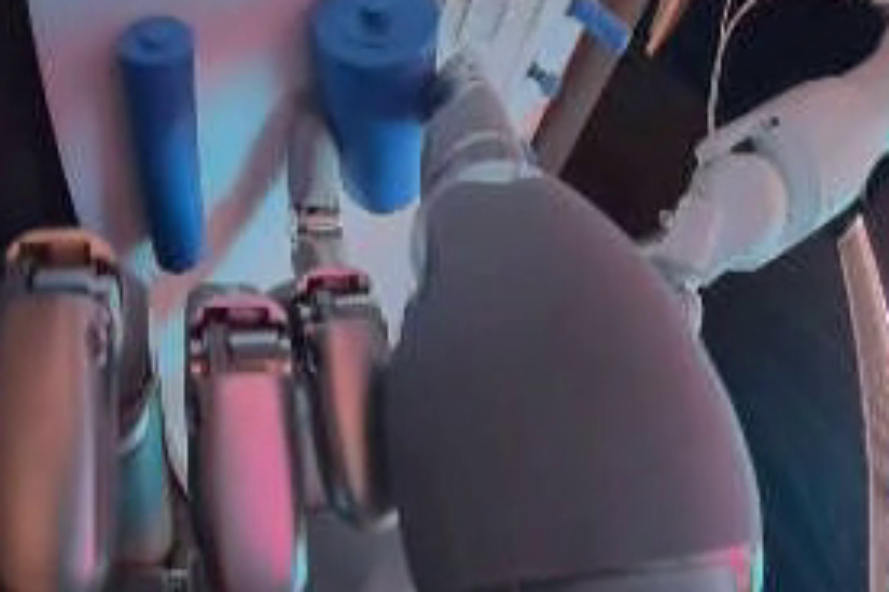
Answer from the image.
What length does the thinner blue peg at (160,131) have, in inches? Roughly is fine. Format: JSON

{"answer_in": 2}

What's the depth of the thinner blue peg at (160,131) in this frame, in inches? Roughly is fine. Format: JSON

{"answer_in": 3}

